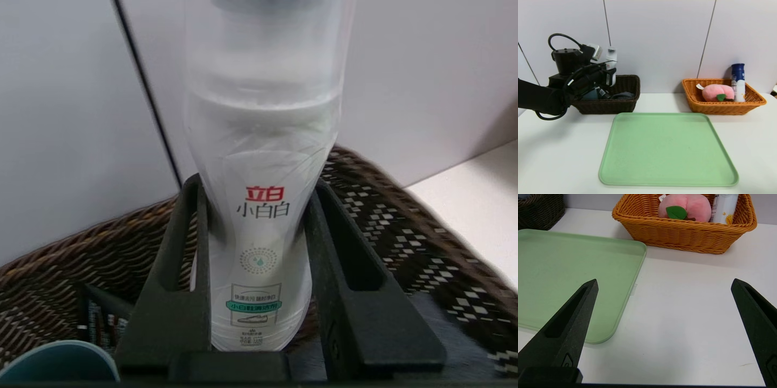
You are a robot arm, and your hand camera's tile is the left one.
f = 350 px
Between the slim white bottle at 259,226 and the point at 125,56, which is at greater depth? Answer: The point at 125,56
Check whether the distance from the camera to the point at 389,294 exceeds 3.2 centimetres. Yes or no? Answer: Yes
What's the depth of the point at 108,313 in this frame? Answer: About 24.3 centimetres
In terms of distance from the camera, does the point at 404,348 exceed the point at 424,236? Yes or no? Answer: No
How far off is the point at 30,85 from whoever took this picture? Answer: About 15.6 centimetres
